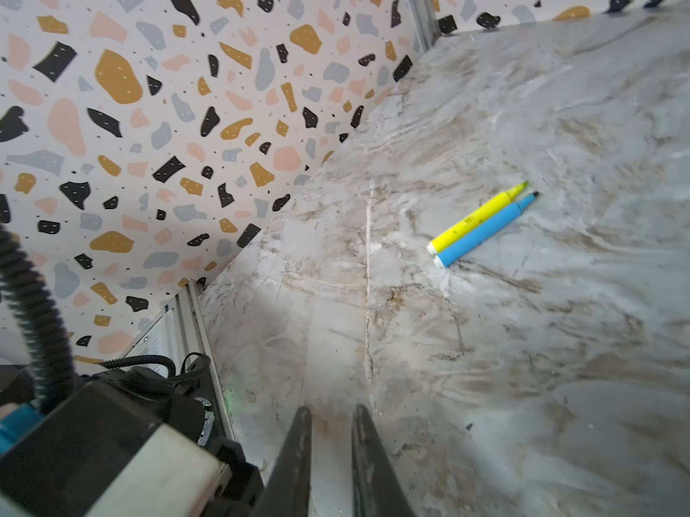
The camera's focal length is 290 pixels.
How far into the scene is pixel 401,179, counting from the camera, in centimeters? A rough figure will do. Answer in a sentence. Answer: From the viewpoint of this photo, pixel 401,179 is 44 centimeters away.
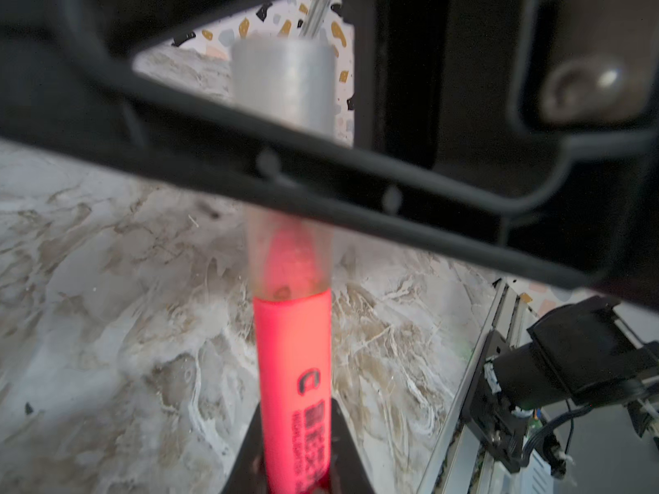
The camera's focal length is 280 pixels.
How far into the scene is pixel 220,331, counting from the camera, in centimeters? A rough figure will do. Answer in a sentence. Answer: From the viewpoint of this photo, pixel 220,331 is 22 centimeters away.
